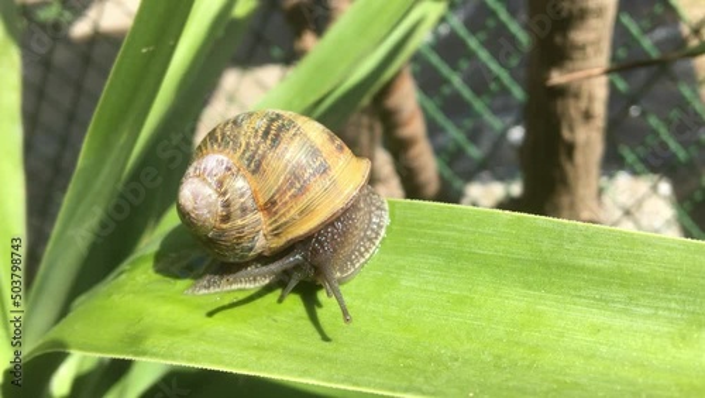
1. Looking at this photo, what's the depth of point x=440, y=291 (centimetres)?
14.9 cm
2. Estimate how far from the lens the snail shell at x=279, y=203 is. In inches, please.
7.0 in
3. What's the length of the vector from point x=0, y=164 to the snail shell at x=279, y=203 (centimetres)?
4.5 cm
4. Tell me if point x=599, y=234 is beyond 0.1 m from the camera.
Yes
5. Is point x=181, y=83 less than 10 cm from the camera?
No
